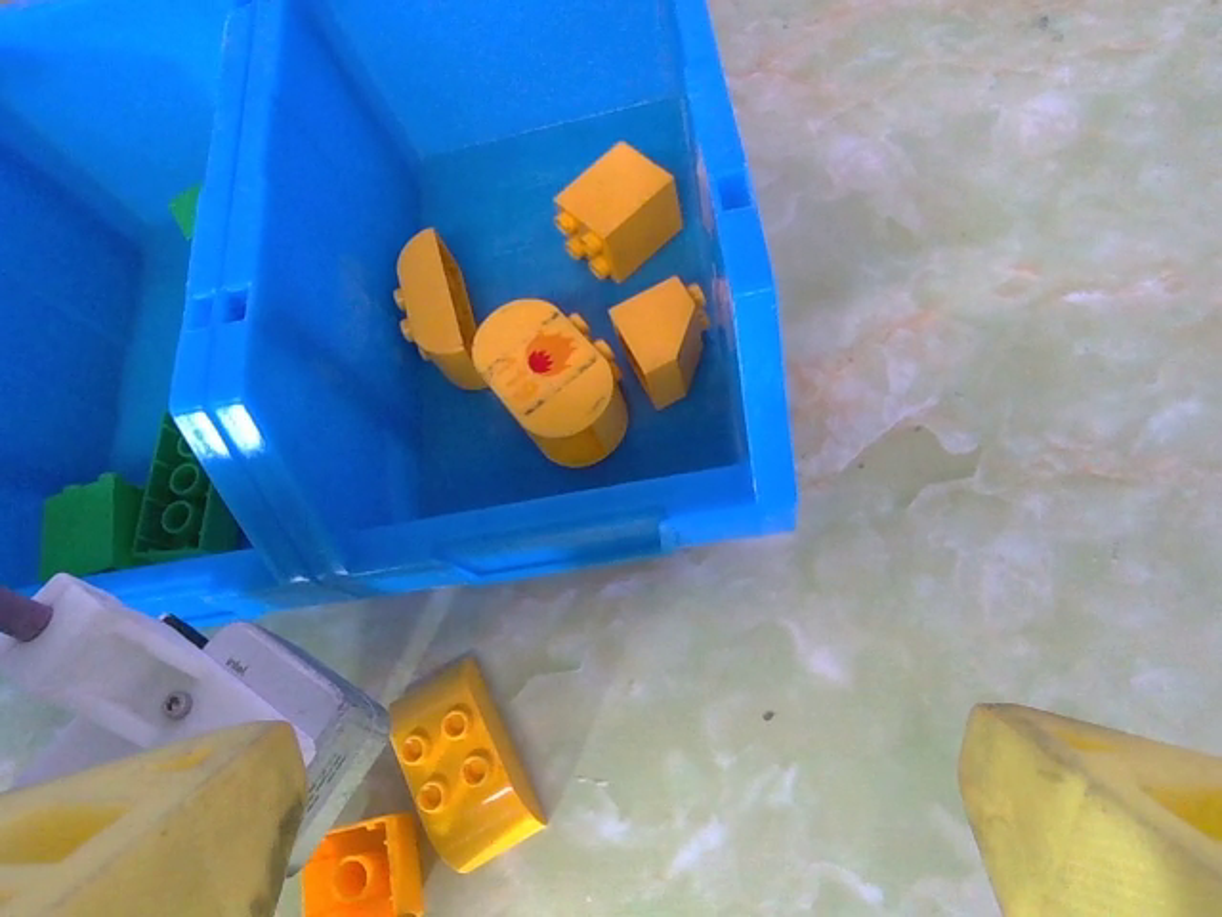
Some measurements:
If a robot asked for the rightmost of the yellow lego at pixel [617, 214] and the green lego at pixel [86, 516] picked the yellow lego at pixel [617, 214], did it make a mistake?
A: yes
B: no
B
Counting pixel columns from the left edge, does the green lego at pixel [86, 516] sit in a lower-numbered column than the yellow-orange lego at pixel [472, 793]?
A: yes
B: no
A
